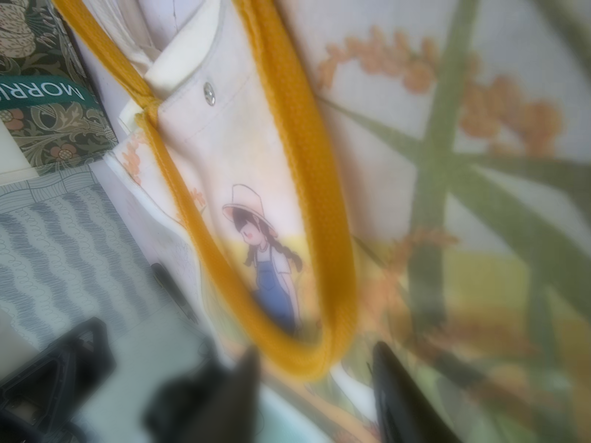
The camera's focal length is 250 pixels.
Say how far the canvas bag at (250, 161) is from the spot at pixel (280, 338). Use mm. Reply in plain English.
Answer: It's about 106 mm.
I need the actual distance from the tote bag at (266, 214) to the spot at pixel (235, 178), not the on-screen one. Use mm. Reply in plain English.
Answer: Around 27 mm.
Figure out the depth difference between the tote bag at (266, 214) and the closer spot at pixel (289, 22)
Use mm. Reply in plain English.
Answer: Around 68 mm deeper.
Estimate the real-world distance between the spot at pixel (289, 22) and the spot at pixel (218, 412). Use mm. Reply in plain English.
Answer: 103 mm
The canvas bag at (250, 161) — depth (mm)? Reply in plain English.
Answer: That's 126 mm.
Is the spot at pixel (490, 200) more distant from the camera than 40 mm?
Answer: Yes
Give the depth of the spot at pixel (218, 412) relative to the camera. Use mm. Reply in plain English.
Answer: The camera is 67 mm from the spot at pixel (218, 412).
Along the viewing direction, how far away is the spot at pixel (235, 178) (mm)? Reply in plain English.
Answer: It's 146 mm away.
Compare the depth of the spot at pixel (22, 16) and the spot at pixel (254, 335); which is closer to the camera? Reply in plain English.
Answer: The spot at pixel (254, 335) is closer to the camera.
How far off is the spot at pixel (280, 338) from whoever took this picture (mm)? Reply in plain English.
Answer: It's 162 mm away.
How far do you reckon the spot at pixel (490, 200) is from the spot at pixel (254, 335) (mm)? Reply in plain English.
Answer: approx 159 mm
